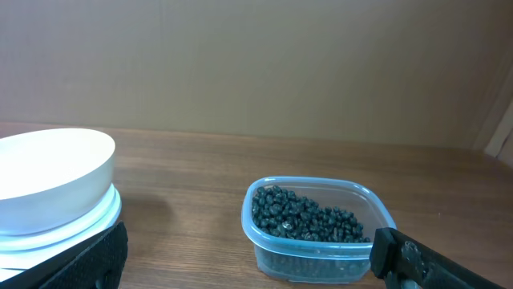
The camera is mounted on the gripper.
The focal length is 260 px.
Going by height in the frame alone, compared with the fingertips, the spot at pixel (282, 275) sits lower.
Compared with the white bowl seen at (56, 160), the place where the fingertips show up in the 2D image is lower.
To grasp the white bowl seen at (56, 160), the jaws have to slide left.
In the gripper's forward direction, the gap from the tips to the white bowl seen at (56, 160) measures 250 millimeters.
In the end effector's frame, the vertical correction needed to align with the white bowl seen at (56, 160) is 103 millimeters down.
